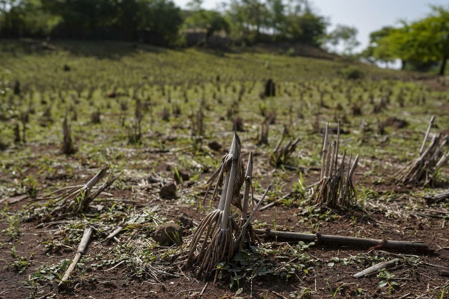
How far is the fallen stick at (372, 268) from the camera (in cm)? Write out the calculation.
Opposite edges: (353, 276), (398, 259)
Real size ≈ 37.9 cm
Apparent size = √((398 − 353)² + (276 − 259)²) = 48 px
Focal length ≈ 360 px
Distance from the camera = focal length × real size ÷ apparent size = 360 × 37.9 ÷ 48 = 284.2 cm
